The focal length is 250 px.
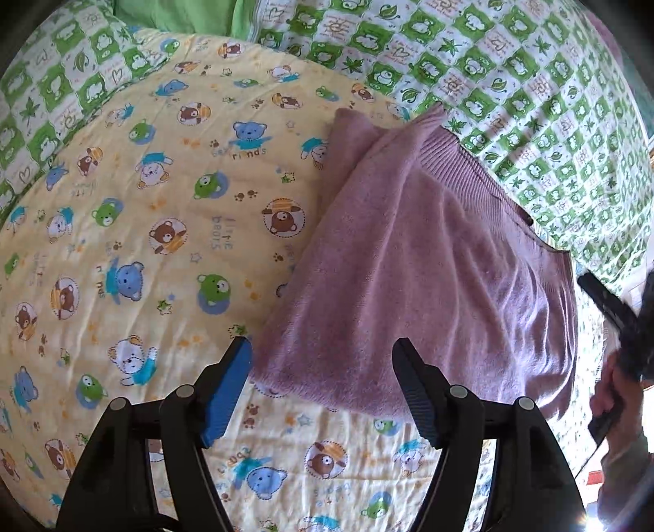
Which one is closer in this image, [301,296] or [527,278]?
[301,296]

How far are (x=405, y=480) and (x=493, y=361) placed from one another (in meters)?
0.14

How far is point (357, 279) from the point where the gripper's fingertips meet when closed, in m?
0.05

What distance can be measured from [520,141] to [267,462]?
48.8 cm

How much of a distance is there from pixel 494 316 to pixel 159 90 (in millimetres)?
418

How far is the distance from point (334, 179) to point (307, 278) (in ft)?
0.29

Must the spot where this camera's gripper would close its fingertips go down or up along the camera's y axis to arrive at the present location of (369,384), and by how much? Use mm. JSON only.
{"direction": "down", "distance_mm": 36}

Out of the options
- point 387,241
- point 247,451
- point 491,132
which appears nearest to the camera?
point 247,451

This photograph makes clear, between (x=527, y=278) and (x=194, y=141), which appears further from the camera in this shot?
(x=527, y=278)

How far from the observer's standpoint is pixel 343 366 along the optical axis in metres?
0.15

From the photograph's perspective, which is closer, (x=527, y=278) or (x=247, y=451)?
(x=247, y=451)

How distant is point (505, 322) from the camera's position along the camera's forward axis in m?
0.22

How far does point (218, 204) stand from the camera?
175mm

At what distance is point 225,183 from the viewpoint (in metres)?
0.18

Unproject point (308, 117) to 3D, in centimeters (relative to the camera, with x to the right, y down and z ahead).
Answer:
(-1.4, -15.3, 21.3)

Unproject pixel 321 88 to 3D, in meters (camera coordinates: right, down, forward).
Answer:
(-0.002, -0.213, 0.233)

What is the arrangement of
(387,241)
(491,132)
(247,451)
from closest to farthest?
(247,451) < (387,241) < (491,132)

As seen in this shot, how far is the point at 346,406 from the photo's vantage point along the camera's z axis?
14.1 centimetres

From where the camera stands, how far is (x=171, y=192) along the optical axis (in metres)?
0.17

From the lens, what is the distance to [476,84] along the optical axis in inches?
8.29

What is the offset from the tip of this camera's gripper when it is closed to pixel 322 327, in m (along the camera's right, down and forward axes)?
(0.000, -0.001, 0.023)

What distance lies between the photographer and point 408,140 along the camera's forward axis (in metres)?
0.20

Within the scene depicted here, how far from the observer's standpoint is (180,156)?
16.9 centimetres

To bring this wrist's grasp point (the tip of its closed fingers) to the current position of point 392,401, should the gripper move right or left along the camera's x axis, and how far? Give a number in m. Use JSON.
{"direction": "right", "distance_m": 0.046}

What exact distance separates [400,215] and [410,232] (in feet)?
0.05

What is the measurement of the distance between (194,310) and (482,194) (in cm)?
33.5

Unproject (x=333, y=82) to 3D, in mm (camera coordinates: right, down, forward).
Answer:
(13, -229, 239)
